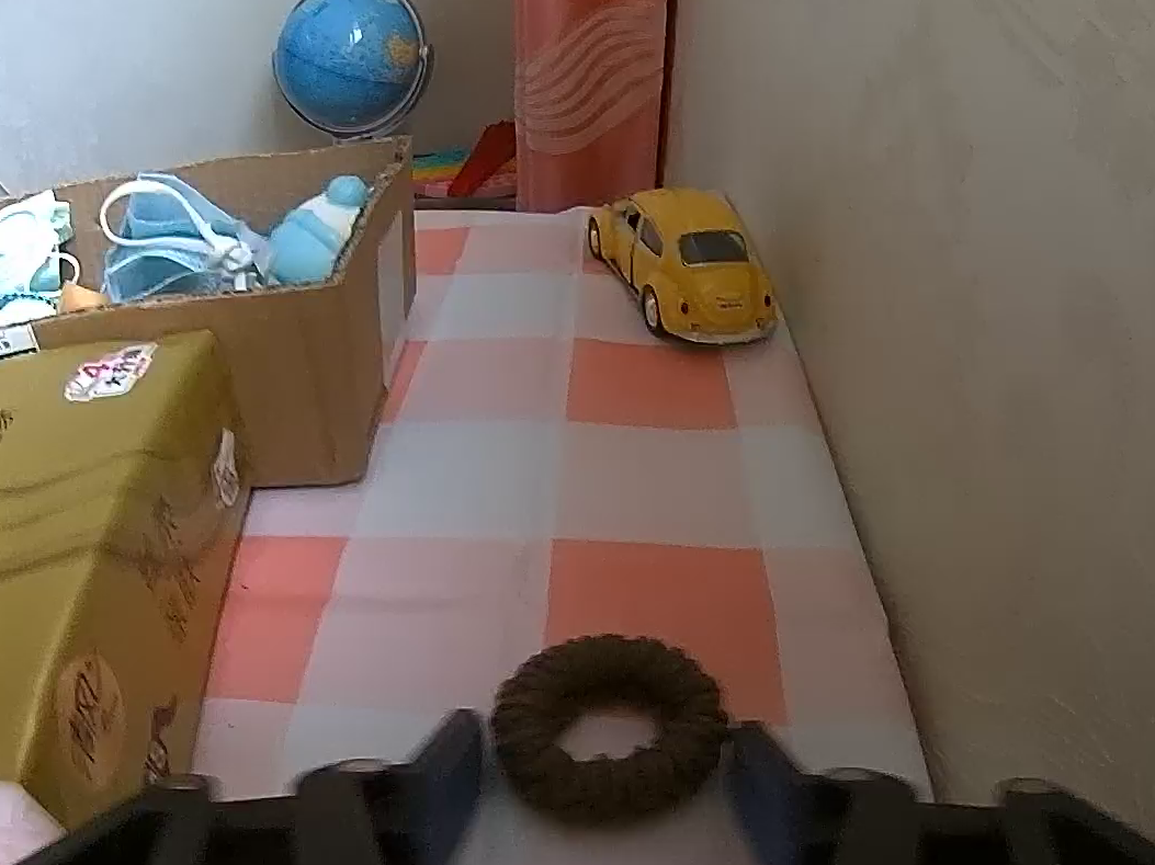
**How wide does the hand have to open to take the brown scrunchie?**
4.6 cm

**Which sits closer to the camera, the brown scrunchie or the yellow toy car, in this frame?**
The brown scrunchie

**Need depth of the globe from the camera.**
82.9 cm

